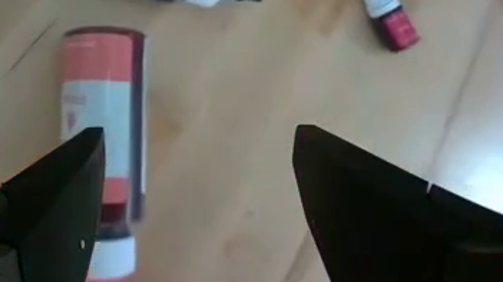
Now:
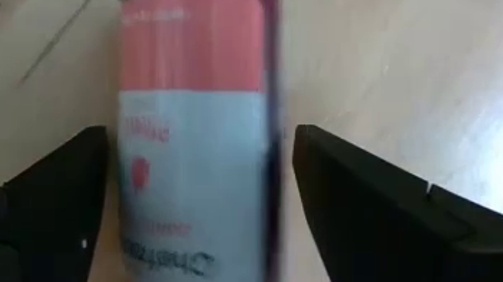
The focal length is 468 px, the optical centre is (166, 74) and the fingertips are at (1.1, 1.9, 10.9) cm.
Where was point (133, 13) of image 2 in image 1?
[71, 42]
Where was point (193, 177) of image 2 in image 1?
[93, 122]
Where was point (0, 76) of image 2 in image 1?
out of view
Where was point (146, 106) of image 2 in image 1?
[75, 88]
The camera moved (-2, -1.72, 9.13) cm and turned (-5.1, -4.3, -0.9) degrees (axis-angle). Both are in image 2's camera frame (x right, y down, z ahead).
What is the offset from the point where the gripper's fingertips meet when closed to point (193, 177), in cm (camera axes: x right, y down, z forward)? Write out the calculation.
Match in image 1: (93, 122)
Lens distortion: small
Corrected for the turn = (93, 122) rotated by (5.1, 4.3, 0.9) degrees = (129, 79)
Parallax in y = 79 − 177 = -98 px
Pixels from centre = 79 − 74 = 5 px
Depth = (focal length × move down − pixels from centre × move ahead) ÷ parallax = (468 × (-1.72) − 5 × 9.13) ÷ (-98) = (-804.96 − 45.65) ÷ (-98) = -850.61 ÷ (-98) = 8.7 cm
Right of the camera = (x − centre x) × depth ÷ focal length = (193 − 166) × 8.7 ÷ 468 = 0.5 cm
Down from the camera = (y − centre y) × depth ÷ focal length = (177 − 74) × 8.7 ÷ 468 = 1.9 cm
Offset = (right, down, depth) − fingertips = (0.5, 1.9, 8.7) − (1.1, 1.9, 10.9) = (-0.6, 0.0, -2.2) cm
Is that point where the fingertips would close? yes
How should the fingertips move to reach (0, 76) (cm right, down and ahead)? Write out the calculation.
Match in image 1: out of view, so can't triangulate
Estimated depth ≈ 10.3 cm
Right of the camera = (x − centre x) × depth ÷ focal length = (0 − 166) × 10.3 ÷ 468 = -3.7 cm
Down from the camera = (y − centre y) × depth ÷ focal length = (76 − 74) × 10.3 ÷ 468 = 0.0 cm
Offset = (right, down, depth) − fingertips = (-3.7, 0.0, 10.3) − (1.1, 1.9, 10.9) = (-4.8, -1.9, -0.6) cm
Is that point where the fingertips would close? no
